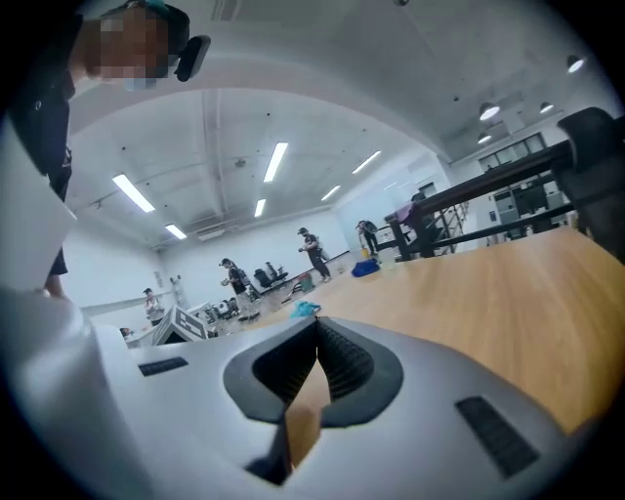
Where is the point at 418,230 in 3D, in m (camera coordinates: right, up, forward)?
(0.564, 0.070, 0.734)

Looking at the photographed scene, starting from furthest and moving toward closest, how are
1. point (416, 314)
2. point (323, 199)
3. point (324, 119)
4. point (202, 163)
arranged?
point (323, 199) → point (324, 119) → point (202, 163) → point (416, 314)

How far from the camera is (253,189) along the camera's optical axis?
4601 millimetres

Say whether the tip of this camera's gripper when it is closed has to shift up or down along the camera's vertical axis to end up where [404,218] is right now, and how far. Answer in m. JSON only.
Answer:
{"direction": "up", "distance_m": 0.190}

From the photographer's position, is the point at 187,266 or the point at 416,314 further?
the point at 187,266

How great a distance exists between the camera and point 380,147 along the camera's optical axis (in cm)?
467.5

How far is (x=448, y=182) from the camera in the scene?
3369 mm

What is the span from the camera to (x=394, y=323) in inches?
13.39

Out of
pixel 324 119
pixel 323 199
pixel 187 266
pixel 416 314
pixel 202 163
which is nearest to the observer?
pixel 416 314

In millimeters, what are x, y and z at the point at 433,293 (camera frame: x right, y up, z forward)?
(353, -153, 372)

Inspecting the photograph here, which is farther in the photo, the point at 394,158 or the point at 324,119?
the point at 394,158

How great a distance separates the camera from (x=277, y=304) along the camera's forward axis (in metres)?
3.600

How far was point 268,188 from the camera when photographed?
497.4cm

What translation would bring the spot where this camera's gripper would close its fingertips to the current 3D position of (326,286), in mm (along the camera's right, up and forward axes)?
(63, -221, 807)

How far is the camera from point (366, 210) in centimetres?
598.4

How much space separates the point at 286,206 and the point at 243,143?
3654mm

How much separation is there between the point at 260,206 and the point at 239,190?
892mm

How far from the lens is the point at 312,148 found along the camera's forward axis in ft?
12.709

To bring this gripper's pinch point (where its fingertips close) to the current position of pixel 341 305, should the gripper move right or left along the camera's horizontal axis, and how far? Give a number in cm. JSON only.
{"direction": "right", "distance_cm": 10.6}

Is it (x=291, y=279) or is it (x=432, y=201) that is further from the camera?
(x=291, y=279)

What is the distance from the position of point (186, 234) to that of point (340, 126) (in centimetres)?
556.0

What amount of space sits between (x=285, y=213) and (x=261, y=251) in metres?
1.910

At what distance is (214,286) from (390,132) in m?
8.194

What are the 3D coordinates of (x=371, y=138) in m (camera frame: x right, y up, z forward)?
(1.789, 3.515, 4.149)

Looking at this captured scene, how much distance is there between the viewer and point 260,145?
9.711 feet

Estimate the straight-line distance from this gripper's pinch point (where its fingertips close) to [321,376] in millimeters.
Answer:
295

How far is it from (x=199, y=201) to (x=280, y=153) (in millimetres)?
2917
